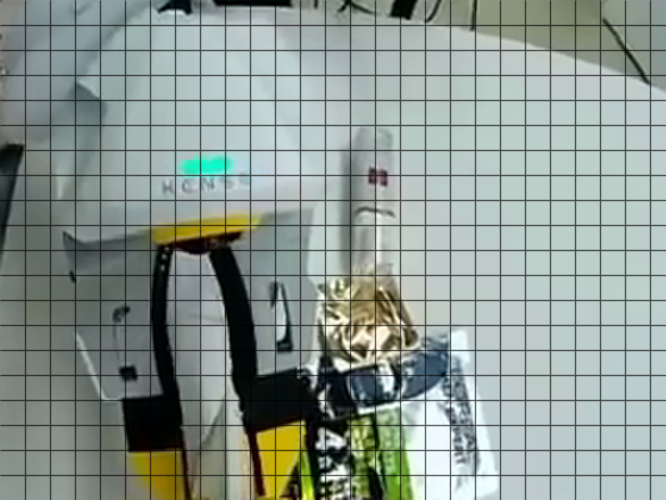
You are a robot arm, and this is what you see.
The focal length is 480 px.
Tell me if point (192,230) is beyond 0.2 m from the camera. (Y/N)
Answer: N
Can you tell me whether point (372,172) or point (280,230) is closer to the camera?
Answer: That would be point (280,230).
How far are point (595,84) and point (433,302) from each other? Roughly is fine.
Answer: ~0.45 m
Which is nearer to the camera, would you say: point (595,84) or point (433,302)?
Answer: Point (433,302) is the nearer one.
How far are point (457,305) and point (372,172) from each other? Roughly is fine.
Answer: Best guess: 0.12 m.
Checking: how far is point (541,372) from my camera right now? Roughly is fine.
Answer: It's about 0.34 m away.
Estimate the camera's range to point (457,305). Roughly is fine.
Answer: Close to 0.35 m.
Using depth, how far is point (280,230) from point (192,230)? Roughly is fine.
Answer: Straight line: 0.06 m.
